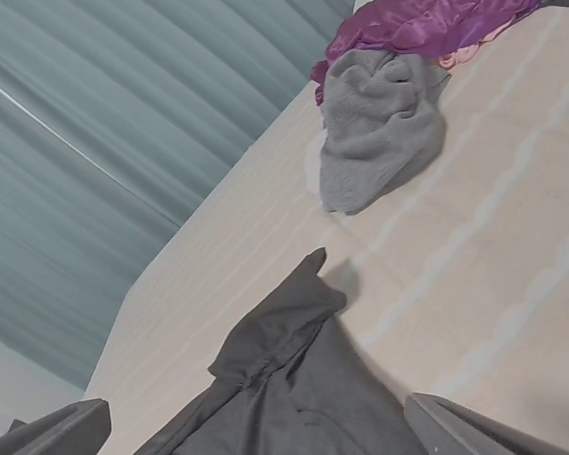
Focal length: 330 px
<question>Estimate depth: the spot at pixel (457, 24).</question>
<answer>Maybe 14.7 in.</answer>
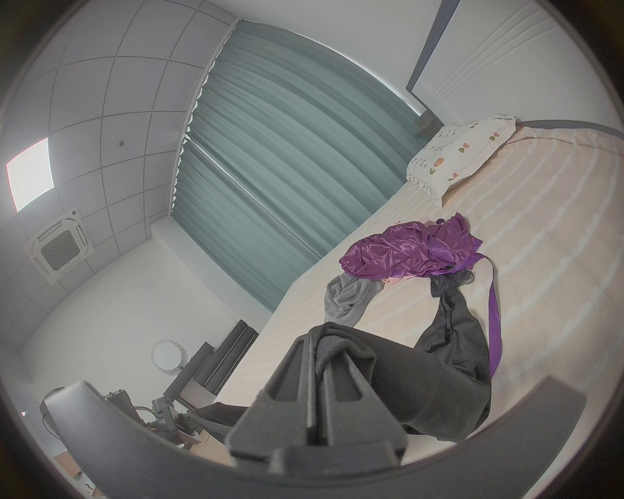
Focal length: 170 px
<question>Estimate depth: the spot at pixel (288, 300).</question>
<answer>Maybe 55.6 in.</answer>
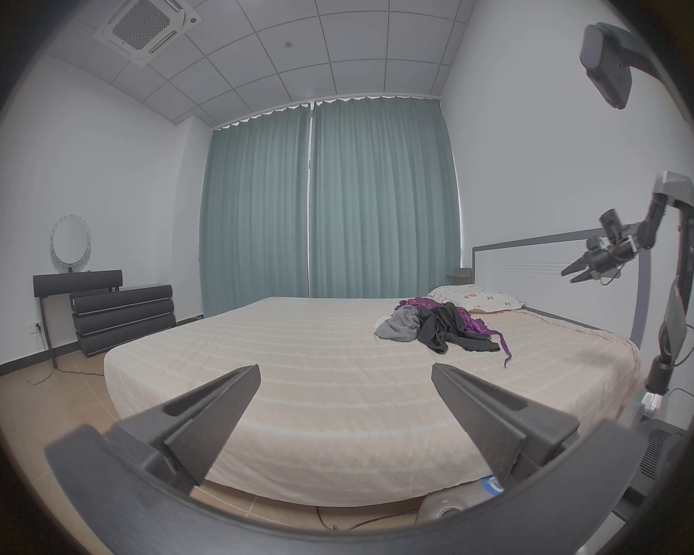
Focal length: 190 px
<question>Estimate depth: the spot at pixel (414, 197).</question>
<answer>Maybe 73.8 in.</answer>
